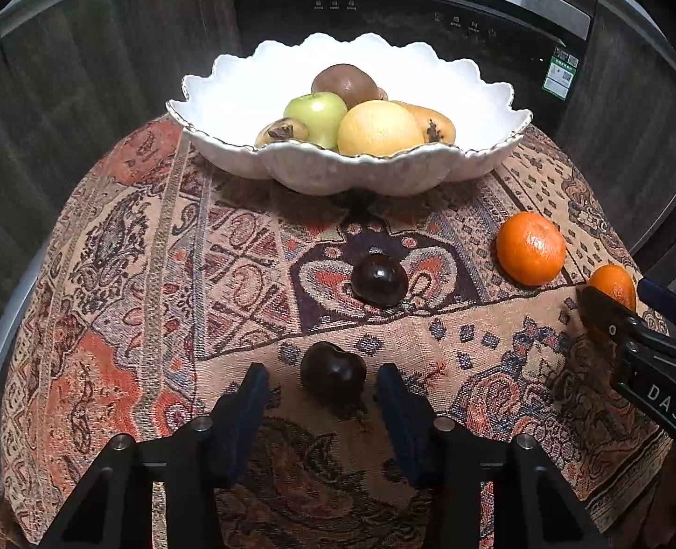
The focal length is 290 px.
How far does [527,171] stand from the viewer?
22.1 centimetres

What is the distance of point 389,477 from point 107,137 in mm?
519

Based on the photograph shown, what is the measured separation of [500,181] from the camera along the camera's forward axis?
0.21m

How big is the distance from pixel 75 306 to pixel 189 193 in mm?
124

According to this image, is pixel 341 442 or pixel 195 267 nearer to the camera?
pixel 341 442

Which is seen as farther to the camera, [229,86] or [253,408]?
[229,86]

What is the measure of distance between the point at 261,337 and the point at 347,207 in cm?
10.0

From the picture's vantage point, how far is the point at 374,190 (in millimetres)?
156

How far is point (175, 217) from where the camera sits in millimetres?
183

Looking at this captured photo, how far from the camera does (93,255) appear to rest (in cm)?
16.5

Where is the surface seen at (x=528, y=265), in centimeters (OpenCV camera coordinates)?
(10.7, -0.7, 13.6)

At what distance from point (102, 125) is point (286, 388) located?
1.502 ft

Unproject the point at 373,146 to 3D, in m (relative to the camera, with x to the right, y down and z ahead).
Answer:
(0.021, -0.073, 0.152)

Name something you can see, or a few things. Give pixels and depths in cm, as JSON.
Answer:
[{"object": "patterned cloth", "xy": [138, 269], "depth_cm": 15.7}, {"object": "dark plum", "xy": [333, 376], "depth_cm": 10.7}]

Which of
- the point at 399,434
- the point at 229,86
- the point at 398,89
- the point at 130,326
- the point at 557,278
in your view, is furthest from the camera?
the point at 398,89

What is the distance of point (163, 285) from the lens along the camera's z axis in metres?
0.15

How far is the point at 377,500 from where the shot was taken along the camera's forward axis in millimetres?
93

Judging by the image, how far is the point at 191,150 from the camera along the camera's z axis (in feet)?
0.77
